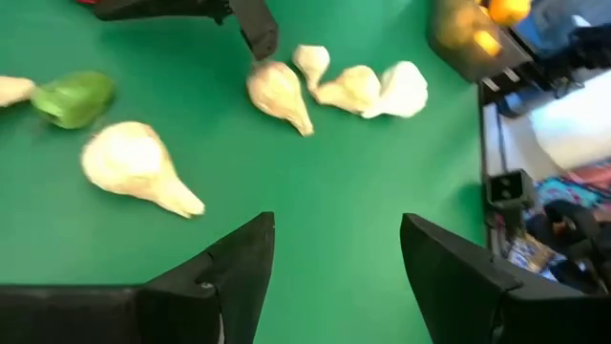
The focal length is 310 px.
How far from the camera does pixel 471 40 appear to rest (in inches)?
17.91

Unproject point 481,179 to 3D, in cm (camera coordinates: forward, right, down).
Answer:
(42.8, 24.1, 0.6)

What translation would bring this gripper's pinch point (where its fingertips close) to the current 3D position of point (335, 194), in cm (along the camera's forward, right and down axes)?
(16.7, 1.4, -0.2)

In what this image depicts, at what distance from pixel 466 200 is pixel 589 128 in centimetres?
334.9

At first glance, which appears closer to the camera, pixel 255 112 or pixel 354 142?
pixel 255 112

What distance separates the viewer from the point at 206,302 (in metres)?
0.06

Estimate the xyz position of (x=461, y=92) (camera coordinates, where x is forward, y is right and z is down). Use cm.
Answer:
(48.4, 24.1, -13.1)

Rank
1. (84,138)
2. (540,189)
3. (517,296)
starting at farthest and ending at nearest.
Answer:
(540,189) > (84,138) > (517,296)

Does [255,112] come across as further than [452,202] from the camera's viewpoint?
No

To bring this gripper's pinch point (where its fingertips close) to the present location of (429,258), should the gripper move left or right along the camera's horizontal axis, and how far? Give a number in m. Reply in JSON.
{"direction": "right", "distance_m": 0.024}

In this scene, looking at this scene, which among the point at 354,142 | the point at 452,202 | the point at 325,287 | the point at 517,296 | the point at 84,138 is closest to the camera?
the point at 517,296

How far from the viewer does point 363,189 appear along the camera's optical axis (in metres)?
0.30

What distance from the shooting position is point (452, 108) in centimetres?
45.1

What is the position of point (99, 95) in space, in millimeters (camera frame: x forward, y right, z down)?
(184, -126, -48)

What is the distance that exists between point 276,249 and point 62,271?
0.12 metres

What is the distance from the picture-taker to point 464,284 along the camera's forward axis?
0.233 ft

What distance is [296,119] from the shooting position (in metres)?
0.27

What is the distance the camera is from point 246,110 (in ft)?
0.84

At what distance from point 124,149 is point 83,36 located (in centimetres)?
10.5

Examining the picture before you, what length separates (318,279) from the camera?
238 millimetres

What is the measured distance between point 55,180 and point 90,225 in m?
0.03

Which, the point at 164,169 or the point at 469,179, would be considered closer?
the point at 164,169

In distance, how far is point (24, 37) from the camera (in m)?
0.18

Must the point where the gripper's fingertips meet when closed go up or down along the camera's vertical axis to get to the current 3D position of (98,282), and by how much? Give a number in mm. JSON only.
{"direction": "down", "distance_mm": 39}

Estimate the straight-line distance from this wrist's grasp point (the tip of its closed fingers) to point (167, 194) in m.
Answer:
0.12

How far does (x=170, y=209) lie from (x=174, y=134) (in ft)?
0.18

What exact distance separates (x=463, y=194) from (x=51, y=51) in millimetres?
424
